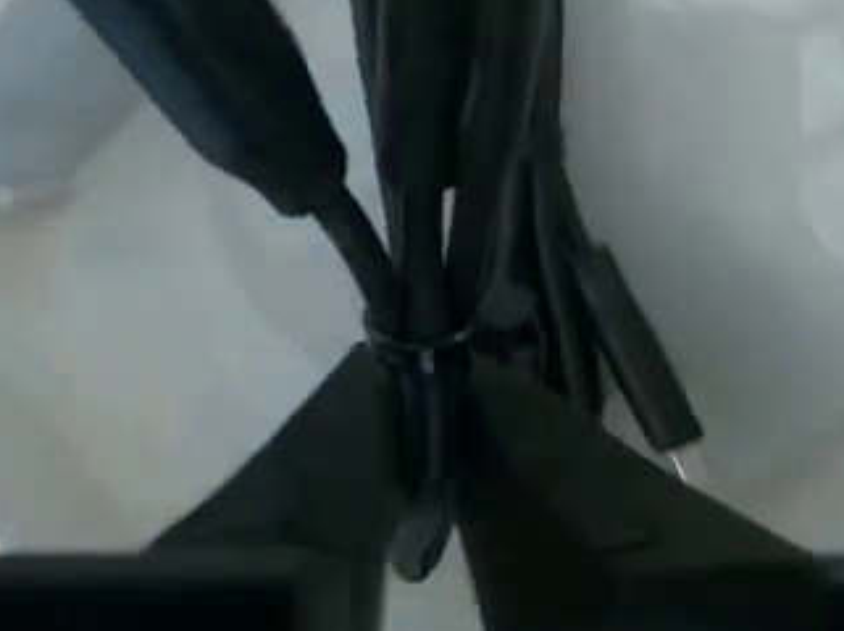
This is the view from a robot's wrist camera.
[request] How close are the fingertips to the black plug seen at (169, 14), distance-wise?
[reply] 5.6 centimetres
